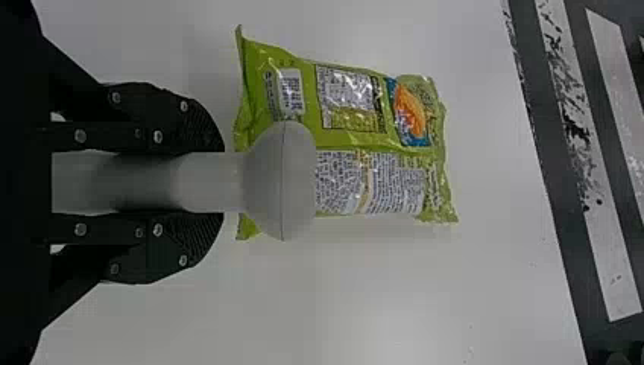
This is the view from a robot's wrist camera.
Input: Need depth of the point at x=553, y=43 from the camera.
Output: The camera is 2.24 m from the point at x=553, y=43.
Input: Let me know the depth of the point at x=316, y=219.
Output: Roughly 0.31 m.
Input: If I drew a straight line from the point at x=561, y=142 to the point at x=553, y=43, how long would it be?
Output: Best guess: 0.75 m.
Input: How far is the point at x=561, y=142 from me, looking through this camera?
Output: Estimated at 2.01 m.
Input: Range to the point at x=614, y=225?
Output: The camera is 2.09 m from the point at x=614, y=225.
